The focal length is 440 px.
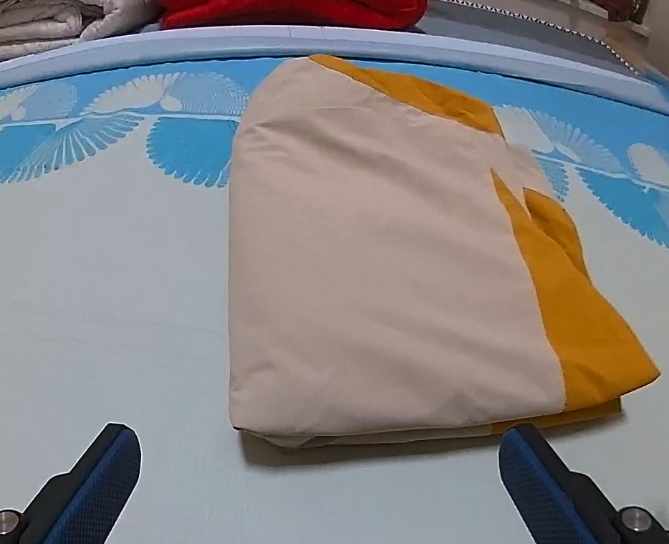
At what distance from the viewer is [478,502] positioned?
24.8 centimetres

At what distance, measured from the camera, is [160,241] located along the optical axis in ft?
1.308

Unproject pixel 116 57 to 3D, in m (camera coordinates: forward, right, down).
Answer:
(0.665, -0.390, -0.397)

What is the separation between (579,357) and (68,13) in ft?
3.320

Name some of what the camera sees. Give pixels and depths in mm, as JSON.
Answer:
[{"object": "bed", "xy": [1, 315], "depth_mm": 324}]

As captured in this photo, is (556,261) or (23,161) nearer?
(556,261)

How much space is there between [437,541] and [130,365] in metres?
0.253

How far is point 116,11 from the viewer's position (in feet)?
2.254

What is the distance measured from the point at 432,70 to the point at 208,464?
2.442ft

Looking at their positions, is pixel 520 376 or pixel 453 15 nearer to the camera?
pixel 520 376

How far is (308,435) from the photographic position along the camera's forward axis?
10.11 inches

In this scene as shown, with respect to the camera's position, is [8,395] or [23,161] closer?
[8,395]

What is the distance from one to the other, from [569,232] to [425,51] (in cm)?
56.6

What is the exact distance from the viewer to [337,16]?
0.790 m

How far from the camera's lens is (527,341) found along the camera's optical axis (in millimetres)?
287

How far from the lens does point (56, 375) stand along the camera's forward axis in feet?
0.969

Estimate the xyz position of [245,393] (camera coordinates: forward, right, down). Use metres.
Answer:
(0.259, -0.054, 0.074)

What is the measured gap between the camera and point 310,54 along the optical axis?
73.2 centimetres
